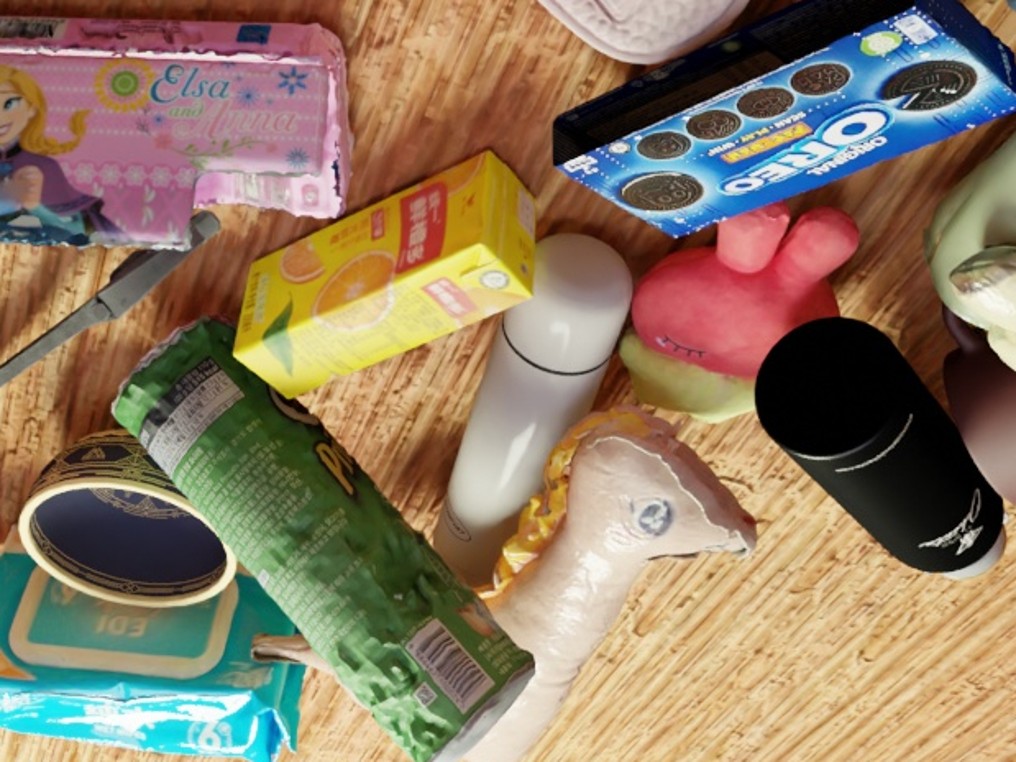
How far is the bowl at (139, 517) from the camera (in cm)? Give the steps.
Edges: (68, 447), (201, 602)
Physical size parallel to the image plane ≈ 10.7 cm
Size in the image = √((201 - 68)² + (602 - 447)²) = 204 px
Focal length ≈ 1510 px
Distance = focal length · physical size / size in the image = 1510 · 10.7 / 204 = 79.2 cm
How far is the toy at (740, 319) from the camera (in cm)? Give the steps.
Edges: (829, 207), (647, 404)
Physical size parallel to the image plane ≈ 11.6 cm
Size in the image = √((829 - 647)² + (404 - 207)²) = 268 px
Distance = focal length · physical size / size in the image = 1510 · 11.6 / 268 = 65.4 cm
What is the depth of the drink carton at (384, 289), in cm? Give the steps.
Edges: (232, 352), (534, 210)
Physical size parallel to the image plane ≈ 14.4 cm
Size in the image = √((534 - 232)² + (352 - 210)²) = 334 px
Distance = focal length · physical size / size in the image = 1510 · 14.4 / 334 = 65.1 cm
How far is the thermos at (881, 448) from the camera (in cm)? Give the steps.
Edges: (781, 338), (1000, 557)
Physical size parallel to the image plane ≈ 14.0 cm
Size in the image = √((1000 - 781)² + (557 - 338)²) = 310 px
Distance = focal length · physical size / size in the image = 1510 · 14.0 / 310 = 68.2 cm
